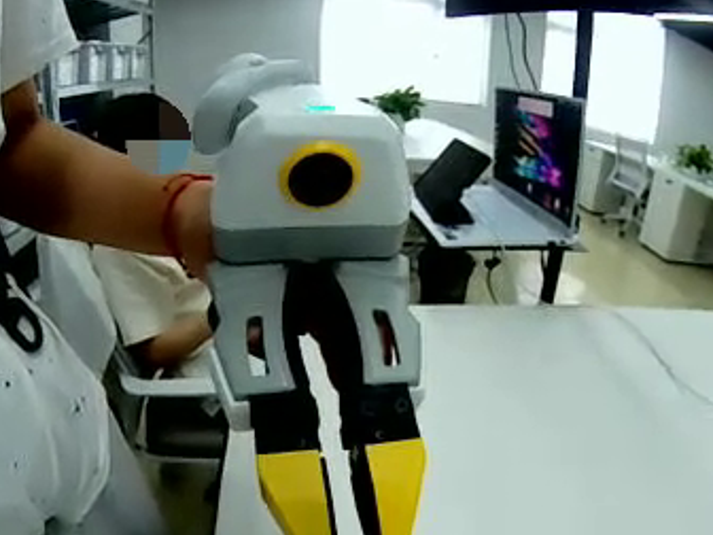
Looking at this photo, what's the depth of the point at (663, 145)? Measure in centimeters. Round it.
around 417 cm

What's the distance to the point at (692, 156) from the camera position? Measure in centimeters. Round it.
around 310 cm

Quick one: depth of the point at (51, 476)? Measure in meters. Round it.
around 0.18 m

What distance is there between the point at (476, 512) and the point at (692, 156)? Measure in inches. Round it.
around 164 in

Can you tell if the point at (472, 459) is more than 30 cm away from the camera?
yes

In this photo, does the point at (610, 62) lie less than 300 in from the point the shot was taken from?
yes

